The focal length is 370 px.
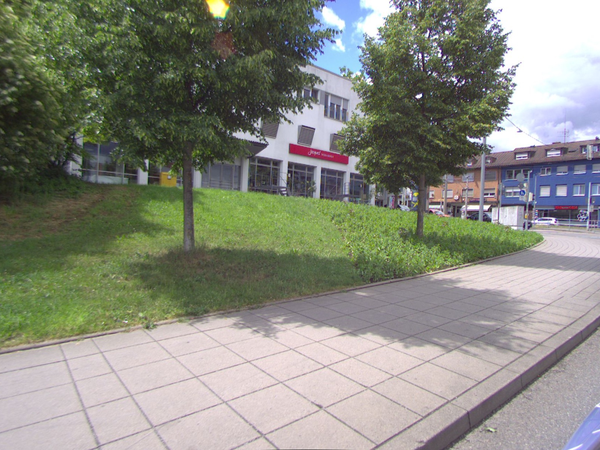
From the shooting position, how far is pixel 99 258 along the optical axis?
671 cm

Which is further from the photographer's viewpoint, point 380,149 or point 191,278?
point 380,149

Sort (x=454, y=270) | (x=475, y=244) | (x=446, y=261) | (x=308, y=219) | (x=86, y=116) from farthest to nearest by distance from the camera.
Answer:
(x=308, y=219) > (x=475, y=244) > (x=446, y=261) > (x=454, y=270) > (x=86, y=116)

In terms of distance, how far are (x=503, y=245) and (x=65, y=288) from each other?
12507 millimetres

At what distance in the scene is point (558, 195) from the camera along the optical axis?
180 ft

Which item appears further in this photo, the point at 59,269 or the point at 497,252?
the point at 497,252

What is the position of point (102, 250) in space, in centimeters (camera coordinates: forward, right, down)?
(741, -386, 47)

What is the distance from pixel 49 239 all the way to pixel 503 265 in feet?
34.0

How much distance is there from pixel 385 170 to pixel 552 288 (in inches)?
274

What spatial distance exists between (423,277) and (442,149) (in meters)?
5.84

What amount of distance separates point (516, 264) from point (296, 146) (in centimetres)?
2400

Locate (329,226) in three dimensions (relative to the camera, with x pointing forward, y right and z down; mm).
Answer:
(13322, 1070, 46)

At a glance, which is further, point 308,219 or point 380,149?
point 308,219

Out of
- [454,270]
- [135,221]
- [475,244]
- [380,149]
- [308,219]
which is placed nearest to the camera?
[454,270]

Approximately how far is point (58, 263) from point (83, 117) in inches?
92.4

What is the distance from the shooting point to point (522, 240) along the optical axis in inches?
566

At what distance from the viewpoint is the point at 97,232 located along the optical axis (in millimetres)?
8976

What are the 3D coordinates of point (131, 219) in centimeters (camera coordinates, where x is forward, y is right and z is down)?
(1066, -476, -15)

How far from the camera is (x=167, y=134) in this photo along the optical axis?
18.7 feet

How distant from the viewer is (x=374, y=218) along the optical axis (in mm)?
15836

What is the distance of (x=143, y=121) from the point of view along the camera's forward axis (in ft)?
18.4

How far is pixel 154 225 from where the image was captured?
10424 millimetres

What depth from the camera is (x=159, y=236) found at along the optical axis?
9291 millimetres
